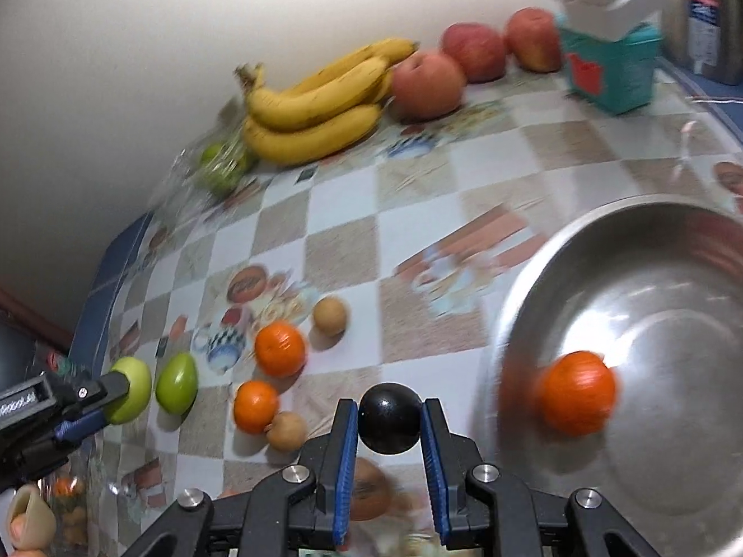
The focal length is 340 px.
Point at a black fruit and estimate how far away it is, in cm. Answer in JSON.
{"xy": [389, 418], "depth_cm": 11.8}
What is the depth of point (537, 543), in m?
0.055
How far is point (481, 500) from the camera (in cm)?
7.5
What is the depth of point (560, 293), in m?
0.165
